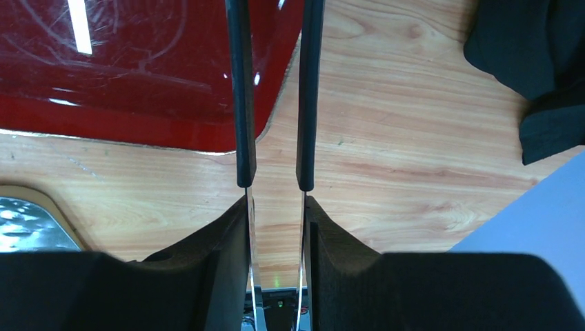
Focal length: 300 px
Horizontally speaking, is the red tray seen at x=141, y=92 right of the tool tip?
no

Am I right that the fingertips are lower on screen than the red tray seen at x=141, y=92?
yes

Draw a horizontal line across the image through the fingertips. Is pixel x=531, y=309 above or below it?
below

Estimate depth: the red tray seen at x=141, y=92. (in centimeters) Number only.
16.4

